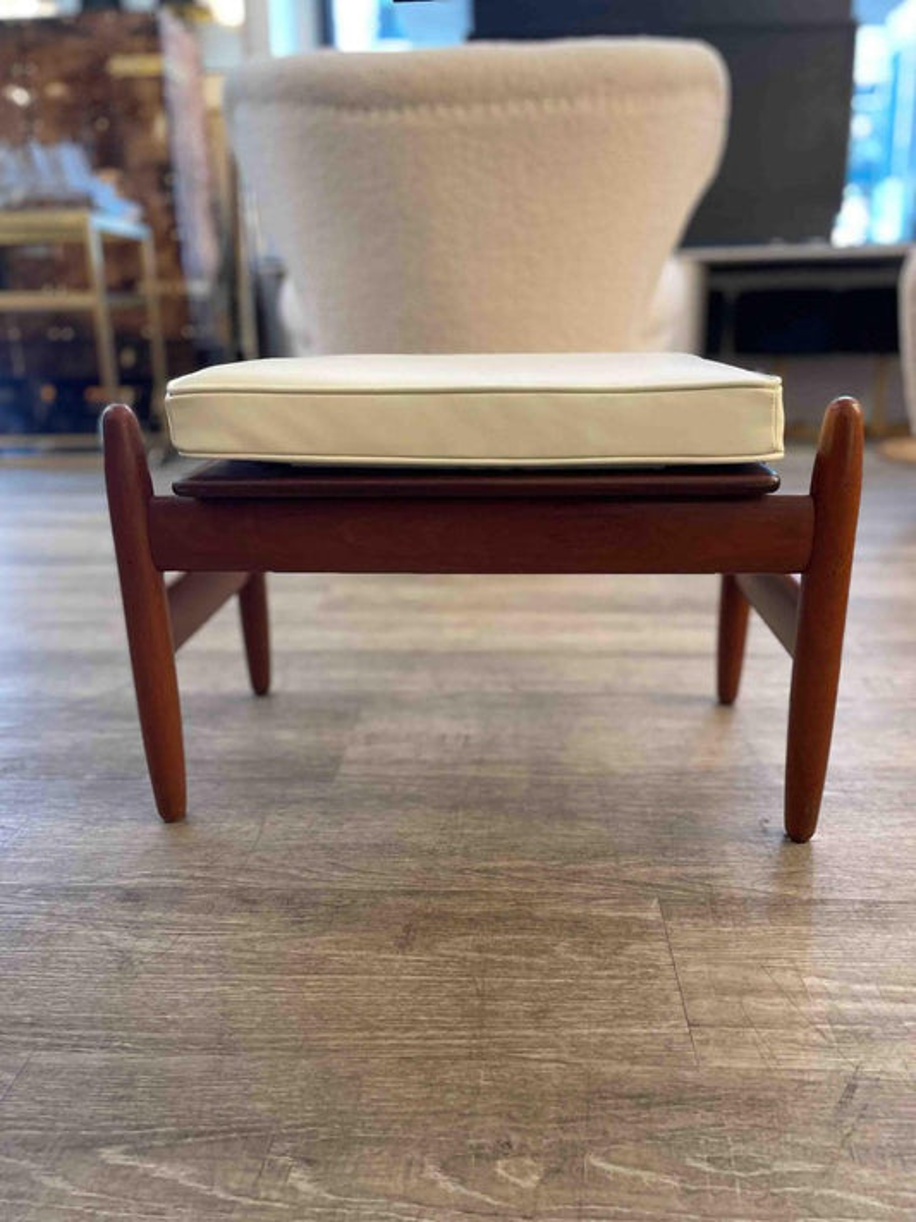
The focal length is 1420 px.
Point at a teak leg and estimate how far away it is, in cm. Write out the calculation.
Location: (824, 616)
Edges: (796, 839), (848, 399)
Size in pixels = √((848 − 796)² + (839 − 399)²) = 443 px
Physical size ≈ 36.6 cm
Distance = focal length × physical size ÷ size in pixels = 1420 × 36.6 ÷ 443 = 117.3 cm
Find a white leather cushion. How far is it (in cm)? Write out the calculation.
Location: (480, 409)
Edges: (165, 404), (779, 409)
Size in pixels = √((779 − 165)² + (409 − 404)²) = 614 px
Physical size ≈ 49.0 cm
Distance = focal length × physical size ÷ size in pixels = 1420 × 49.0 ÷ 614 = 113.3 cm
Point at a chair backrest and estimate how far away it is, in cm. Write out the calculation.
Location: (478, 188)
Edges: (258, 201), (715, 167)
Size in pixels = √((715 − 258)² + (201 − 167)²) = 458 px
Physical size ≈ 61.8 cm
Distance = focal length × physical size ÷ size in pixels = 1420 × 61.8 ÷ 458 = 191.6 cm
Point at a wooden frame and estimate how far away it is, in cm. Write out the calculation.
Location: (490, 538)
Edges: (119, 554), (851, 564)
Size in pixels = √((851 − 119)² + (564 − 554)²) = 732 px
Physical size ≈ 60.3 cm
Distance = focal length × physical size ÷ size in pixels = 1420 × 60.3 ÷ 732 = 117.0 cm
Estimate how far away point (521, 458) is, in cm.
113.4
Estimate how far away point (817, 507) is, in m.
1.140
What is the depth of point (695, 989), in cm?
105.9
